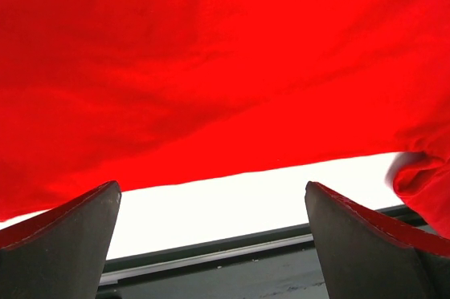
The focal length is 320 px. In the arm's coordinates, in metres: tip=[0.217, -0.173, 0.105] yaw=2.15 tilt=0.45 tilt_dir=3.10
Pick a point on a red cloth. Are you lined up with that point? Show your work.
Red cloth: at (142, 70)
Where the gripper would land: (178, 114)
Error right in the picture ≈ -0.021 m
Error up in the picture ≈ 0.033 m
Picture right, in the arm's axes = (cos(yaw), sin(yaw)) = (cos(2.15), sin(2.15)) = (-0.547, 0.837)
Picture up, in the arm's axes = (-sin(yaw), cos(yaw)) = (-0.837, -0.547)
Move = error right × picture right + error up × picture up = -0.021 × (-0.547, 0.837) + 0.033 × (-0.837, -0.547) = (-0.016, -0.036) m
Target = tip + move = (0.217, -0.173) + (-0.016, -0.036) = (0.201, -0.209) m
Length of the move = √((-0.016)² + (-0.036)²) = 0.039 m
Lined up (within 0.02 m)? 0.039 ≥ 0.02, so no
